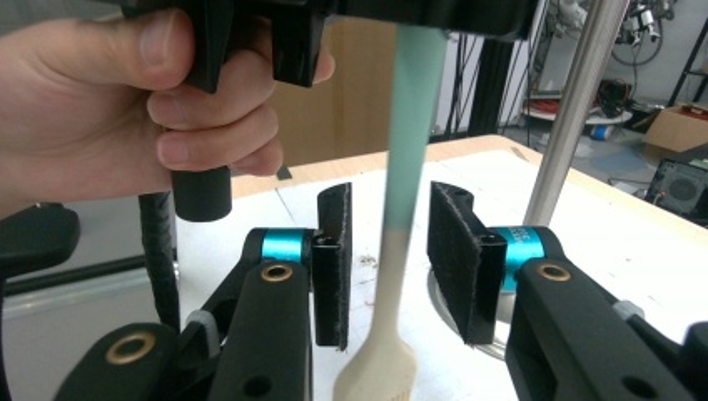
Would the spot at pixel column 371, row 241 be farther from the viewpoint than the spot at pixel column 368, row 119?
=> No.
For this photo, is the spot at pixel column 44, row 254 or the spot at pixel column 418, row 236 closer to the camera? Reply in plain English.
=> The closer one is the spot at pixel column 44, row 254.
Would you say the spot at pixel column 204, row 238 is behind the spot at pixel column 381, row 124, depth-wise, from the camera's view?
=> No.
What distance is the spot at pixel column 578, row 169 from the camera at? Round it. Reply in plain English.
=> Somewhere near 2.17 m.
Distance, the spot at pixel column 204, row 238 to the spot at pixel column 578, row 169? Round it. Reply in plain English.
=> About 2.35 m.
